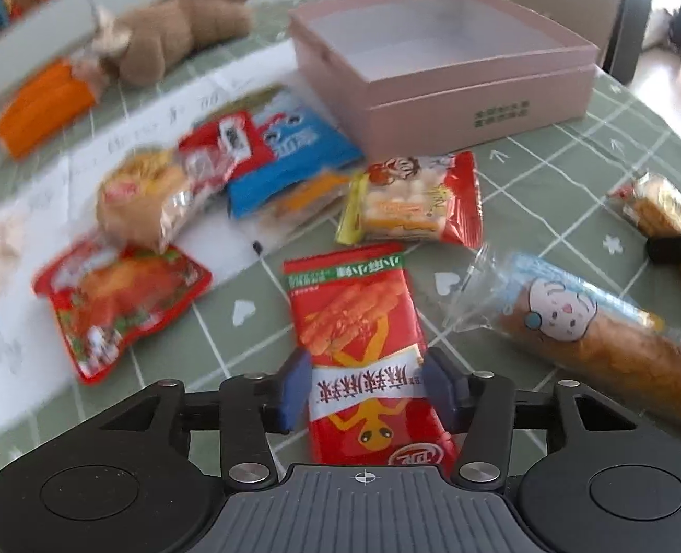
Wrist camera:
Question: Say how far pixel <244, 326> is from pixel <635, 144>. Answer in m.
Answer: 0.321 metres or so.

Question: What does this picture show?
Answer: A black gripper is over a table with a green patterned cover, where several wrapped snacks lie near a pink box.

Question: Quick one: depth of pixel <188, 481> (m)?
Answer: 0.057 metres.

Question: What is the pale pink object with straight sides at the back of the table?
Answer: An open box

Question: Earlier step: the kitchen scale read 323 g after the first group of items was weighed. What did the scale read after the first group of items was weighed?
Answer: 323 g

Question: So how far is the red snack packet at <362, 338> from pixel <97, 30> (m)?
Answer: Around 0.502 metres.

